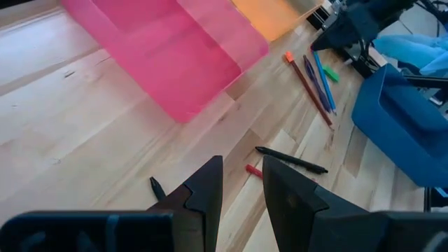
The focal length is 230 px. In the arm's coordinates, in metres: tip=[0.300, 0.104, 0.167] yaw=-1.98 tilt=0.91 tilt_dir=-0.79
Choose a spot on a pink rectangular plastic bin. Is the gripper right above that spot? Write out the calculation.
Pink rectangular plastic bin: pixel (168, 48)
Where the gripper would land: (166, 212)
Offset right in the picture ≈ -0.026 m
Offset up in the picture ≈ 0.232 m
Picture right, in the arm's axes = (cos(yaw), sin(yaw)) = (cos(-1.98), sin(-1.98)) = (-0.398, -0.917)
Picture up, in the arm's axes = (-sin(yaw), cos(yaw)) = (0.917, -0.398)
Move = offset right × picture right + offset up × picture up = -0.026 × (-0.398, -0.917) + 0.232 × (0.917, -0.398) = (0.223, -0.068) m
New position = tip + move = (0.300, 0.104) + (0.223, -0.068) = (0.523, 0.036) m
Distance to move = √(0.223² + (-0.068)²) = 0.233 m
Lined up (within 0.02 m)? 0.233 ≥ 0.02, so no
